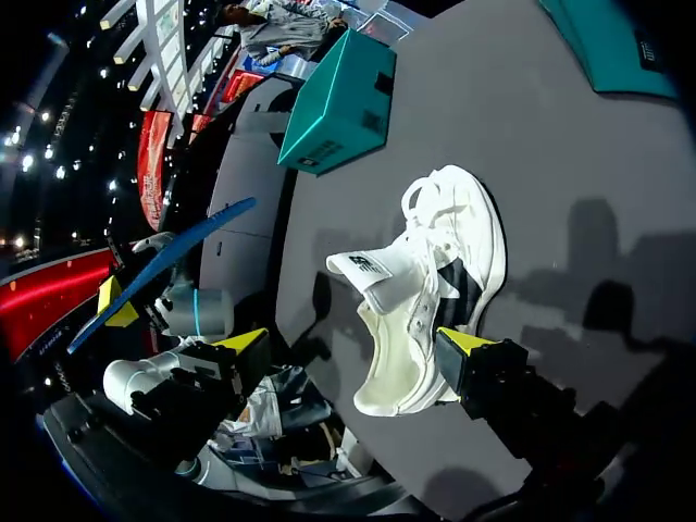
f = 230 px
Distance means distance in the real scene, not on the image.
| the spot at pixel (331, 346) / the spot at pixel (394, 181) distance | 393 millimeters |
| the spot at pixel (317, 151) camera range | 521 millimeters |
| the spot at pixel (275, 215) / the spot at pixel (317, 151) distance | 2208 millimeters |
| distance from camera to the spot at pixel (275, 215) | 2565 millimeters |
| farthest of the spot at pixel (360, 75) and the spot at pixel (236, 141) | the spot at pixel (236, 141) |
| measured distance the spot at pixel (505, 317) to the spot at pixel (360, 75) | 490 millimeters |
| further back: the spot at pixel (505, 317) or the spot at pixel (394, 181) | the spot at pixel (394, 181) |
